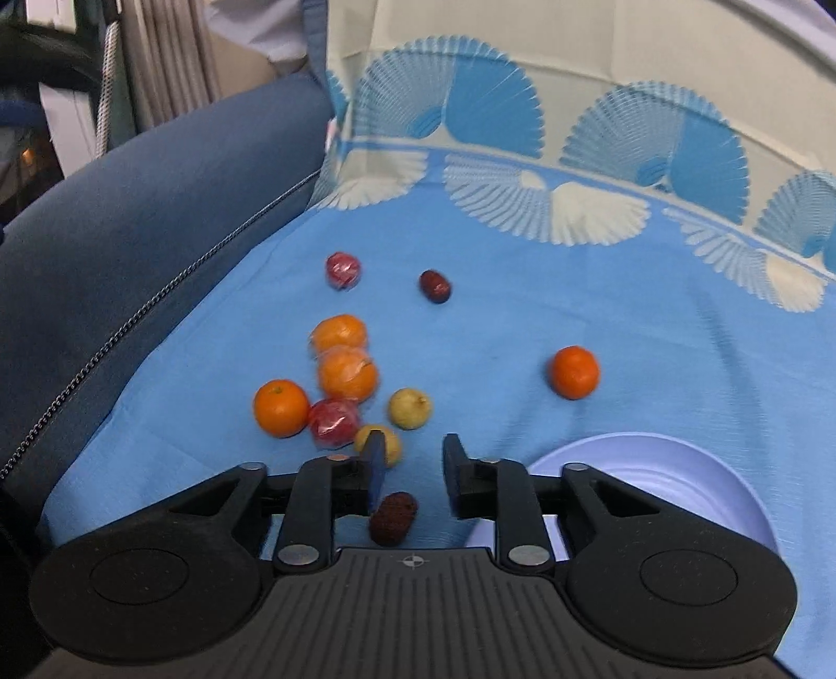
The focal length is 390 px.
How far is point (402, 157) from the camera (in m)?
0.495
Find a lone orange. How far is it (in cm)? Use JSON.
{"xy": [573, 372], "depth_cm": 24.9}
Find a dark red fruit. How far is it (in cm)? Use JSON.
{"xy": [393, 517], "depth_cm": 19.2}
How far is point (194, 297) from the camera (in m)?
0.339
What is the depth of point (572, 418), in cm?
24.6
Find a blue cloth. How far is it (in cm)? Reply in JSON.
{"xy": [523, 314], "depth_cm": 31.4}
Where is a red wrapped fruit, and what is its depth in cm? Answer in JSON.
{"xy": [335, 422], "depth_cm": 22.8}
